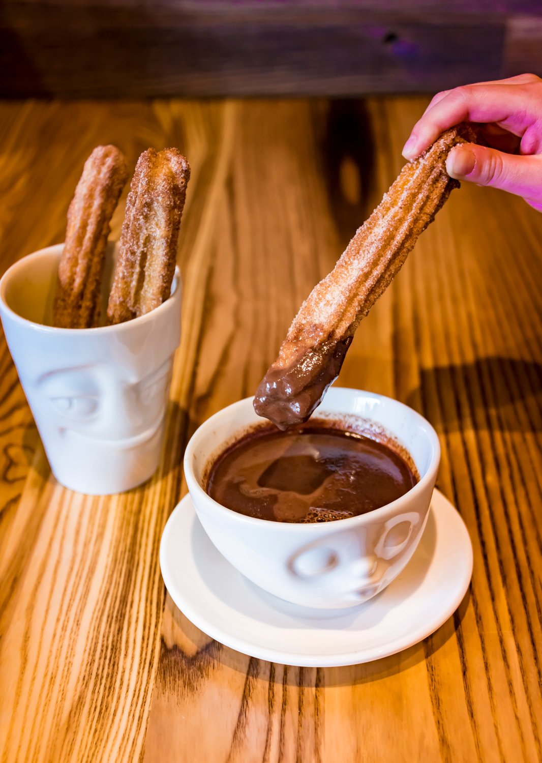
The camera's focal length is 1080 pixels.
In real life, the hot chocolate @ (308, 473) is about 0.11 metres long.
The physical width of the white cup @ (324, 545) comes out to 0.11 metres.
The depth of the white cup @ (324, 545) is 0.52 metres.
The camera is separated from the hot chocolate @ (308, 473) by 0.60 metres.
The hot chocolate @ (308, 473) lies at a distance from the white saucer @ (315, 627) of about 0.09 metres.
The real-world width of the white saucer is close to 0.15 metres.
